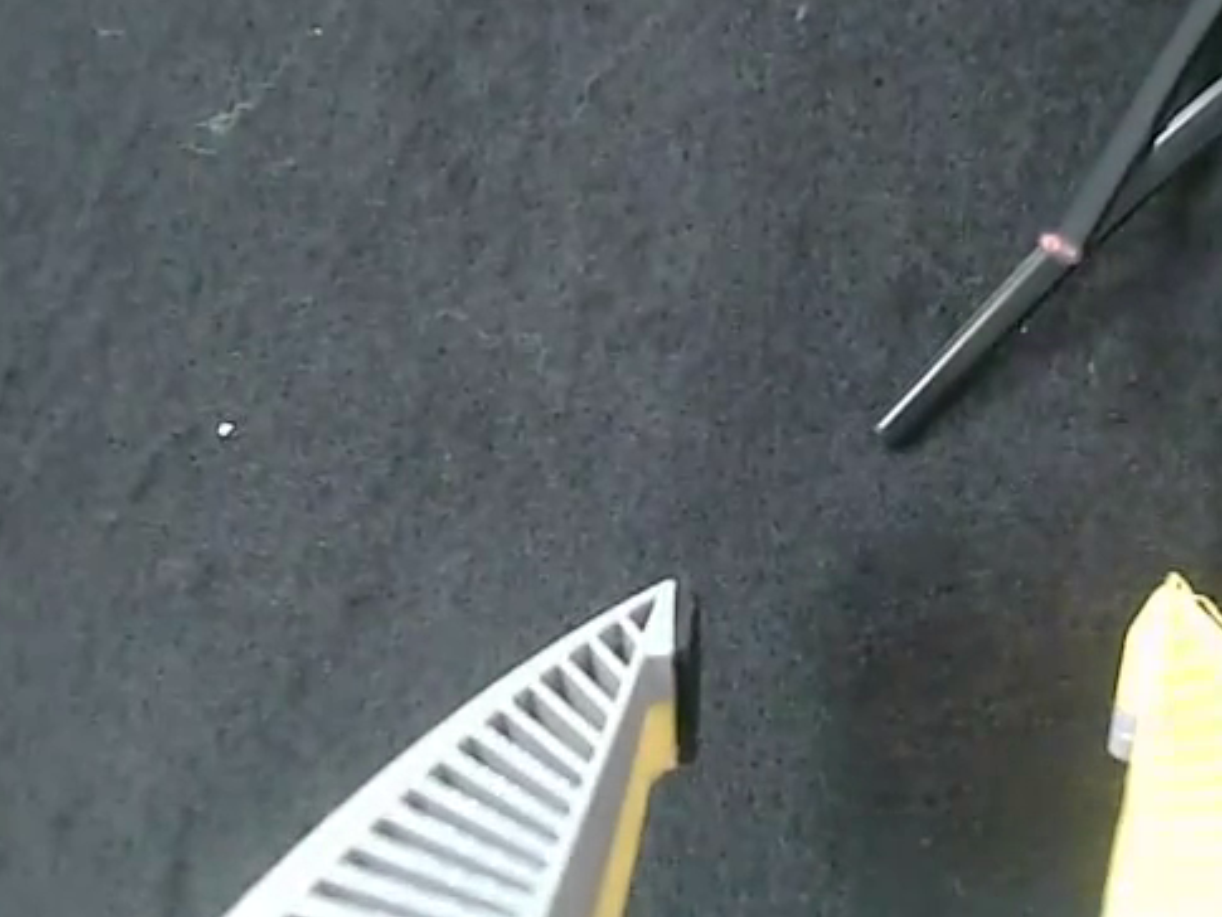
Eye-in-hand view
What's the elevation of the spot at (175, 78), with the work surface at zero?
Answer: 0.0 cm
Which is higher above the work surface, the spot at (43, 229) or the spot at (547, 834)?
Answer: the spot at (547, 834)
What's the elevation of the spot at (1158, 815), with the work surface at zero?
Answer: 4.4 cm
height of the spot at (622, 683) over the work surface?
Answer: 4.0 cm
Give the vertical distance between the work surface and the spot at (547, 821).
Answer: 5.6 cm
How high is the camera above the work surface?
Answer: 14.6 cm
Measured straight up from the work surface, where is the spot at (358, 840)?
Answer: 6.1 cm
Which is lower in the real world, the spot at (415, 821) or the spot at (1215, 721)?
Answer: the spot at (1215, 721)
